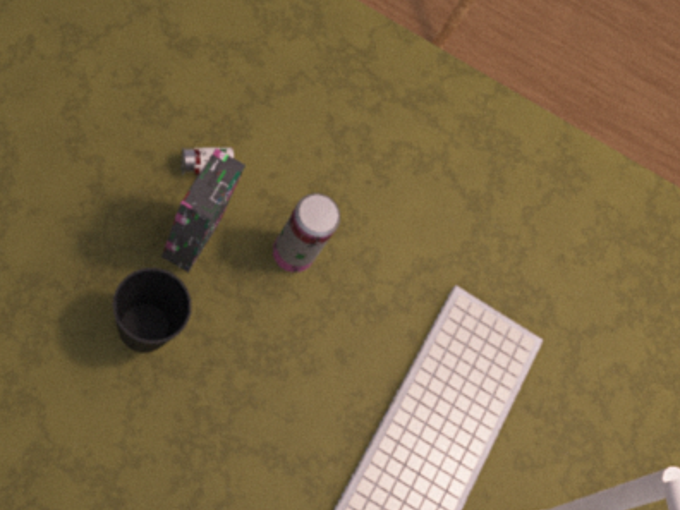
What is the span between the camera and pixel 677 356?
5.082ft

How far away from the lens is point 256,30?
1.554 meters

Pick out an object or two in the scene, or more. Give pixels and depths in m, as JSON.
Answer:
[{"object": "box", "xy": [201, 210], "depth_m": 1.259}, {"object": "keyboard", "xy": [418, 466], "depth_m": 1.390}, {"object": "cup", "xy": [150, 308], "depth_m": 1.384}]

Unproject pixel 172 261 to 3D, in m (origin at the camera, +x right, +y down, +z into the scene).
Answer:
(-0.200, 0.008, 1.409)

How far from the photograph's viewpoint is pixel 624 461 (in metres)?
1.479

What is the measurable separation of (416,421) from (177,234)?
1.180 feet

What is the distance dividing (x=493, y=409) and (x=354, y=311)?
205mm

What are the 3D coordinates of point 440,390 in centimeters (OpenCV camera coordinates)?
(12.1, 16.3, 142.9)

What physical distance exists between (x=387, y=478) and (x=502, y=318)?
25.7 centimetres

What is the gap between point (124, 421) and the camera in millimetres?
1336

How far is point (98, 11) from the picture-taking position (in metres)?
1.504

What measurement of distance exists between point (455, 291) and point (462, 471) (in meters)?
0.224

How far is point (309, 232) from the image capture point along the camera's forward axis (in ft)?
4.361

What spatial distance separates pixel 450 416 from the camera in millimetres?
1421

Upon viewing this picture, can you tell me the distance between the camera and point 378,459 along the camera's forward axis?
1380 mm
